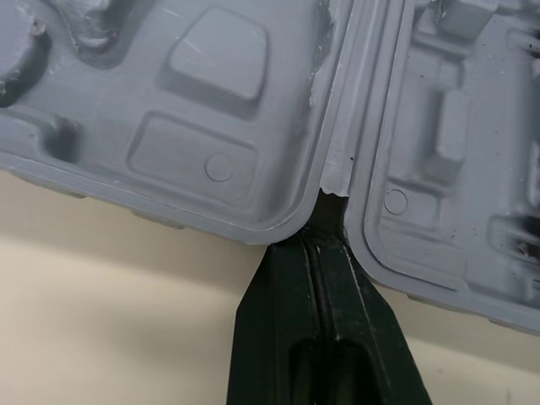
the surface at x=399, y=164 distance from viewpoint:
0.101 m
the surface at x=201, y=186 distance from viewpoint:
0.093 m
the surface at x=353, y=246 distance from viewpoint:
0.079 m
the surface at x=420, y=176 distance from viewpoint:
0.102 m
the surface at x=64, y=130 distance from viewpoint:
0.083 m
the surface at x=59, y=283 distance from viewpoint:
0.090 m
